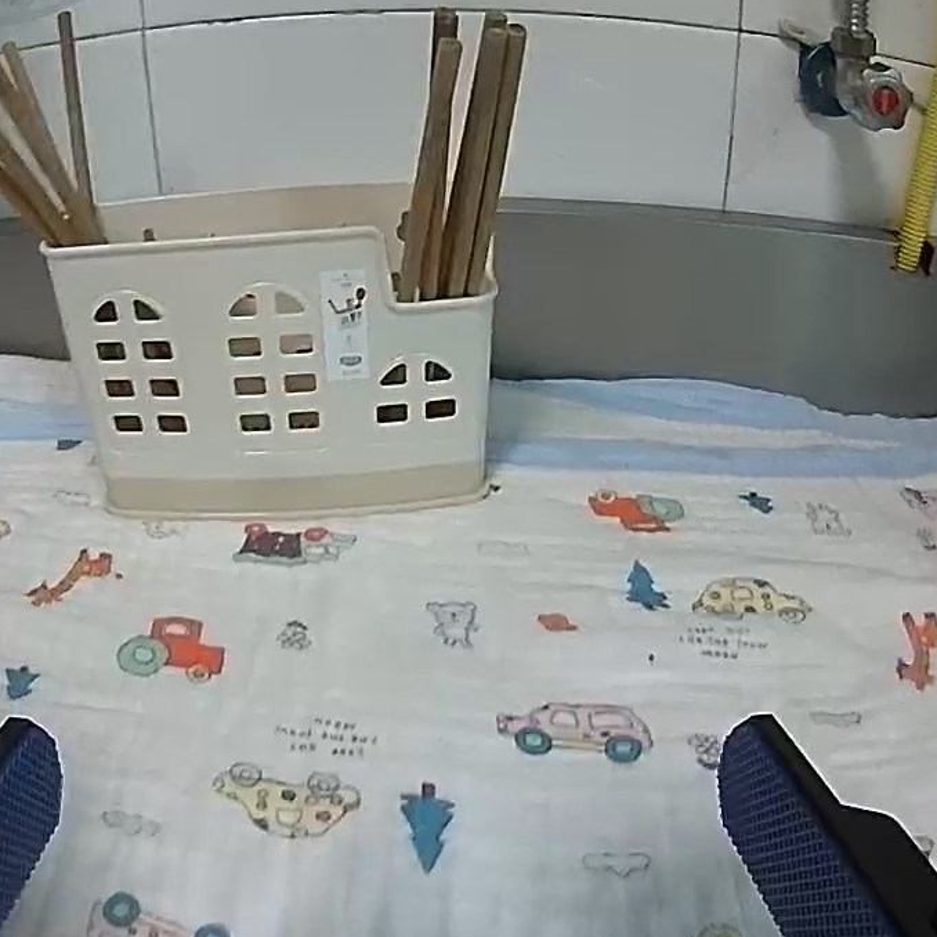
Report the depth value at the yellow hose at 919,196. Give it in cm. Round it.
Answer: 41
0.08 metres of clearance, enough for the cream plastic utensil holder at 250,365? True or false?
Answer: false
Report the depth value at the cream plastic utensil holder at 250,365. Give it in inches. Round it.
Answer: 14
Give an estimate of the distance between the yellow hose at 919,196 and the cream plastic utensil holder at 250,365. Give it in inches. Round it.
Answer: 16
